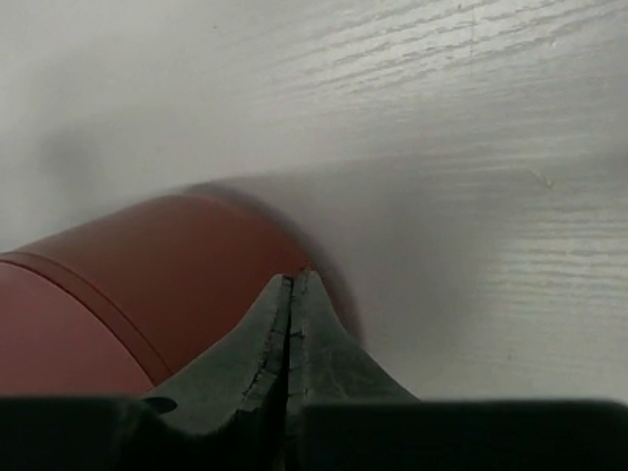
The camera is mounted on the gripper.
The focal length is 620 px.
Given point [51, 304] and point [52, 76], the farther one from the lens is point [52, 76].
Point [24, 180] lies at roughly 36 centimeters from the camera.
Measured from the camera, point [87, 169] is 32 centimeters away.
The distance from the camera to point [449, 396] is 24 centimeters.
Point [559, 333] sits 21 centimeters from the camera.
